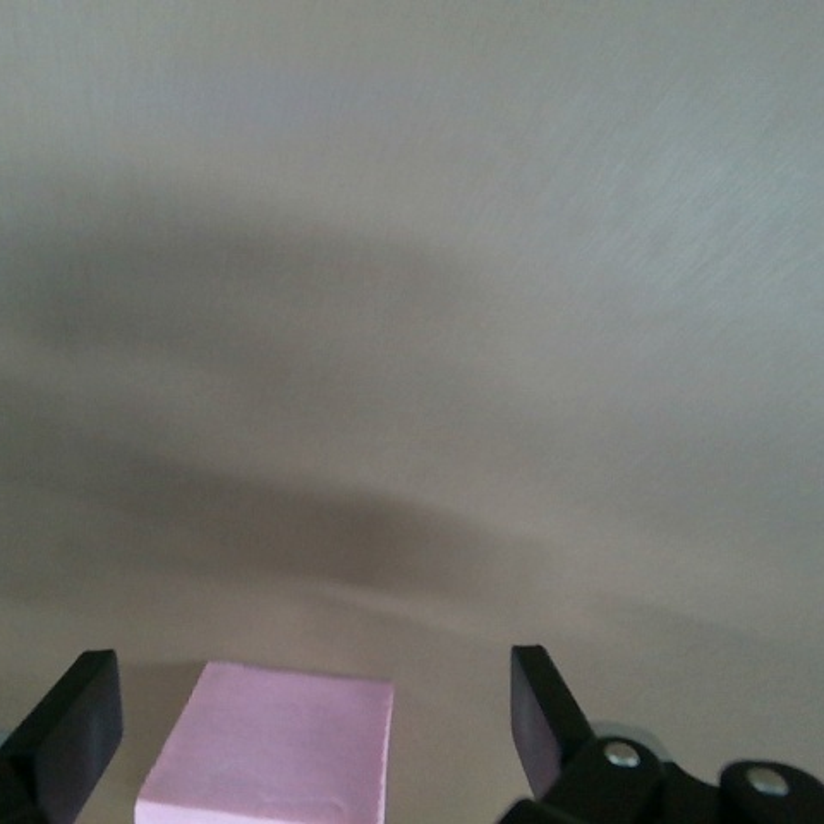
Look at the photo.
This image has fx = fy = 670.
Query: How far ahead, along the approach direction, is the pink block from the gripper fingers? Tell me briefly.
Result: About 26 millimetres, forward only.
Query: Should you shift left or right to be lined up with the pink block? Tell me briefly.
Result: left
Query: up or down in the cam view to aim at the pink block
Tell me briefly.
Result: Move the hand down.
